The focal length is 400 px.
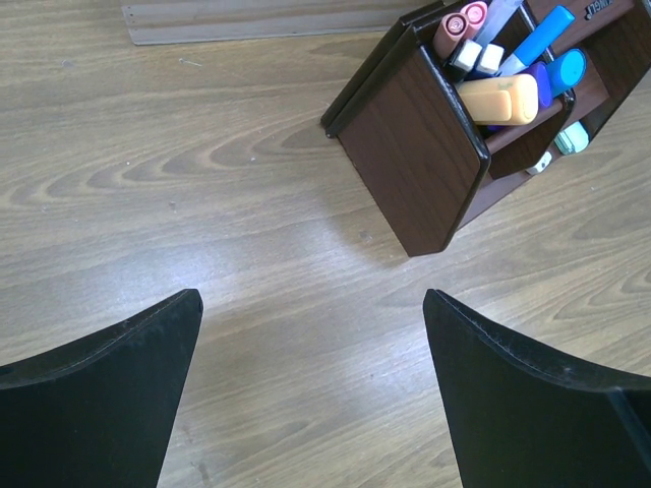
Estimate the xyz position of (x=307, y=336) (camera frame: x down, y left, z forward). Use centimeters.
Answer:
(6.7, 1.6, 30.7)

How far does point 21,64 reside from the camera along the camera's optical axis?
0.278 meters

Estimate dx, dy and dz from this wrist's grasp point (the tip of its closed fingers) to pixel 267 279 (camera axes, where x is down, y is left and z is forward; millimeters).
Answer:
(4, 40, 155)

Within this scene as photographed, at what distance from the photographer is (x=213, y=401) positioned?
282 millimetres

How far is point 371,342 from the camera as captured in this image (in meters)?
0.320

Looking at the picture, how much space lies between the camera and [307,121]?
0.331m

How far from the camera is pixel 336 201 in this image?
0.328 meters

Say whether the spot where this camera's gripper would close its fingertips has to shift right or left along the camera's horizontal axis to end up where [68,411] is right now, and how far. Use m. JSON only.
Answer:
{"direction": "left", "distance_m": 0.043}

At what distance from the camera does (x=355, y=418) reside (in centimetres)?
30.8

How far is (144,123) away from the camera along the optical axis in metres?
0.296

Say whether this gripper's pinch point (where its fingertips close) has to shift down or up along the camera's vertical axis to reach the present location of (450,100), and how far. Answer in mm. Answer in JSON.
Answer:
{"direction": "up", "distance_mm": 96}

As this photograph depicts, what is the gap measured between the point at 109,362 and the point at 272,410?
0.736ft

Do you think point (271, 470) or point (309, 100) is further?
point (309, 100)

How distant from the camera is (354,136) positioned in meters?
0.304

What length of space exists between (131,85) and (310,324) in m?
0.226

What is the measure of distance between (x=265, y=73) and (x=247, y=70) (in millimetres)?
15

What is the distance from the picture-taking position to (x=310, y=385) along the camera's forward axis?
302mm

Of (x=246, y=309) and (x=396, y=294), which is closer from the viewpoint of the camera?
(x=246, y=309)

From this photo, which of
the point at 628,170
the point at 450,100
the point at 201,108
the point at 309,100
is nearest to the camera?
the point at 450,100

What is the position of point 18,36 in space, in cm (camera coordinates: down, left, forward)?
(-15.1, 22.0, 28.0)

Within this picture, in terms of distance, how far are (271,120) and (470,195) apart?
0.173 meters

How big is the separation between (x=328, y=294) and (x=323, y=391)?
2.93 inches

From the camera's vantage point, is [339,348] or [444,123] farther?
[339,348]

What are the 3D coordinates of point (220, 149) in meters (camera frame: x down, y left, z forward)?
(-0.077, 0.084, 0.308)

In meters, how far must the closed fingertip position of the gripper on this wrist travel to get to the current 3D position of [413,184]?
0.154

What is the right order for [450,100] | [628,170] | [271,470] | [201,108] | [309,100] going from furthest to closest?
[628,170]
[309,100]
[201,108]
[271,470]
[450,100]

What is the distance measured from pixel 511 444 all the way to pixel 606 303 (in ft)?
1.283
